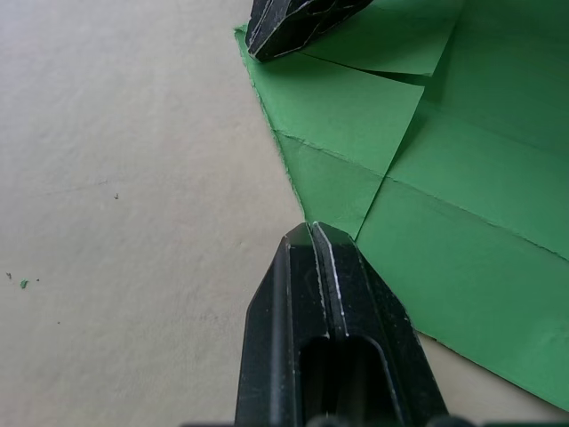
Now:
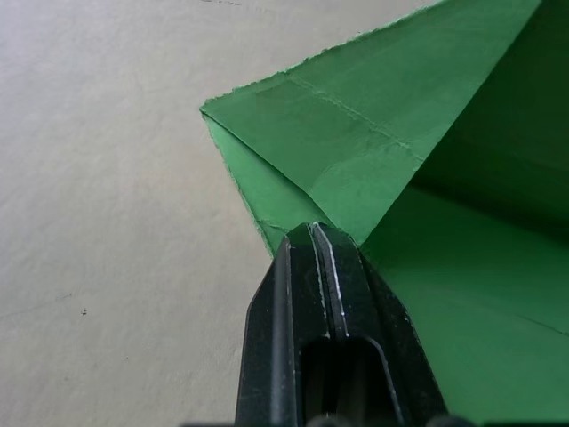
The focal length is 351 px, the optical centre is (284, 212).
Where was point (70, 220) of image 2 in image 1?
[110, 119]
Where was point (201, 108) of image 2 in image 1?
[234, 27]
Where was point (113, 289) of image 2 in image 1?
[142, 181]
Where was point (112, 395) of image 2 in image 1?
[135, 266]
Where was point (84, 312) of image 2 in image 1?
[116, 197]
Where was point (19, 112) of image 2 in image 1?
[71, 24]
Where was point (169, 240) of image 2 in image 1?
[193, 144]
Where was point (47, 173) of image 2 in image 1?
[93, 78]
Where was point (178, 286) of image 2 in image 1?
[198, 184]
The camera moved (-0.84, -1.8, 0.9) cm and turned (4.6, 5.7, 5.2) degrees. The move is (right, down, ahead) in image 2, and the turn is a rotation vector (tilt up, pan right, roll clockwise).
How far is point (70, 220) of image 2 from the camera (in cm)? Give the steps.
In image 1: (110, 119)
Lens distortion: small
Corrected for the turn = (110, 119) rotated by (-4.6, -5.7, -5.2) degrees = (61, 162)
Parallax in y = 162 - 220 = -58 px
Pixels from centre = 162 - 212 = -50 px
Depth = (focal length * move down - pixels from centre * move ahead) / parallax = (351 * (-1.8) - (-50) * 0.9) / (-58) = (-631.8 - (-45)) / (-58) = -586.8 / (-58) = 10.1 cm
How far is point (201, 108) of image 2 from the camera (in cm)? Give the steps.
In image 1: (234, 27)
Lens distortion: small
Corrected for the turn = (234, 27) rotated by (-4.6, -5.7, -5.2) degrees = (185, 65)
Parallax in y = 65 - 108 = -43 px
Pixels from centre = 65 - 212 = -147 px
Depth = (focal length * move down - pixels from centre * move ahead) / parallax = (351 * (-1.8) - (-147) * 0.9) / (-43) = (-631.8 - (-132.3)) / (-43) = -499.5 / (-43) = 11.6 cm
